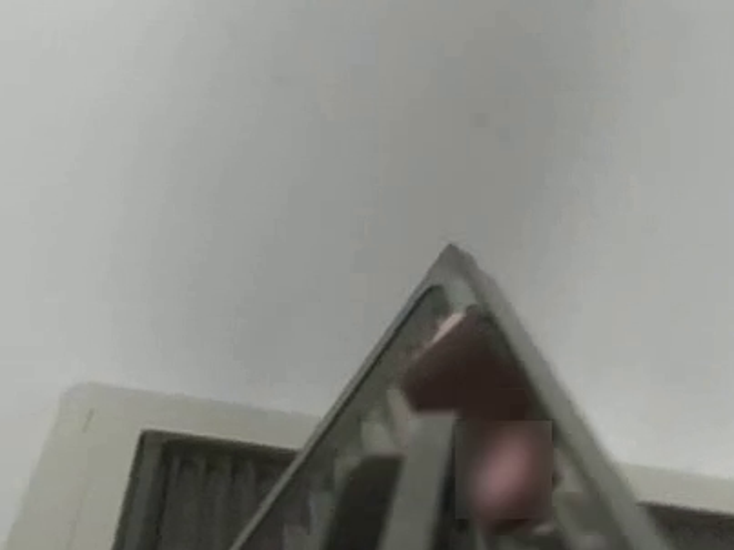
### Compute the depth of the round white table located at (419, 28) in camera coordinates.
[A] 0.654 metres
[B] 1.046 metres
[A] 0.654 metres

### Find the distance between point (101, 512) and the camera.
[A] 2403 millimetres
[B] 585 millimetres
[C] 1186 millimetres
[B] 585 millimetres

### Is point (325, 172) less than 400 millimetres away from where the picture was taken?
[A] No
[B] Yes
[A] No

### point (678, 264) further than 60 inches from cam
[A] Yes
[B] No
[B] No

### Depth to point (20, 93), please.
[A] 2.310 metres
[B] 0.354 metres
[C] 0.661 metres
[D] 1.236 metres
[C] 0.661 metres

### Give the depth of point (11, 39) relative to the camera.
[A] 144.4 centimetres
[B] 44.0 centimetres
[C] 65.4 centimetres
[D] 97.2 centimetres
[C] 65.4 centimetres

